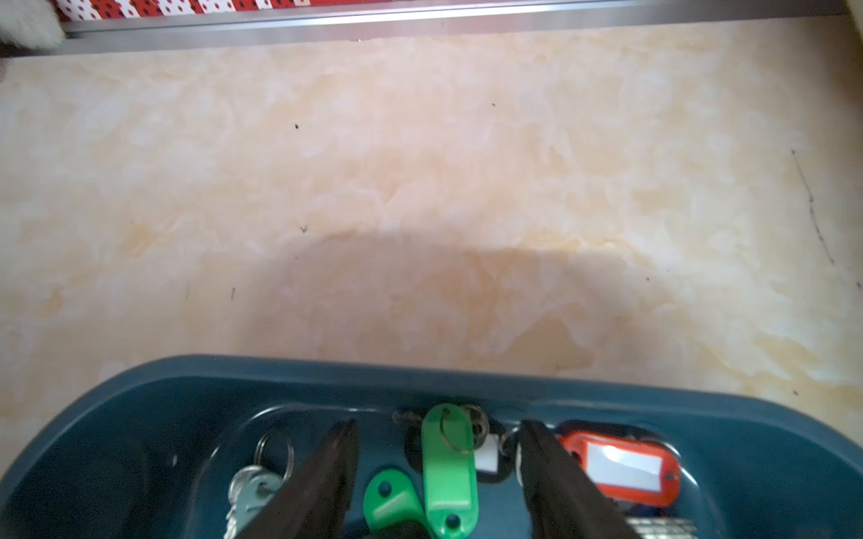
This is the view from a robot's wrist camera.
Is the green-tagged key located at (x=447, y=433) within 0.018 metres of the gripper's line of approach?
no
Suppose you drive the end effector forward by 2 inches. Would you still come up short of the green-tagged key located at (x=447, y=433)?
no
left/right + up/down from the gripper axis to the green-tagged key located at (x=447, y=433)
0.005 metres to the right; 0.031 metres down
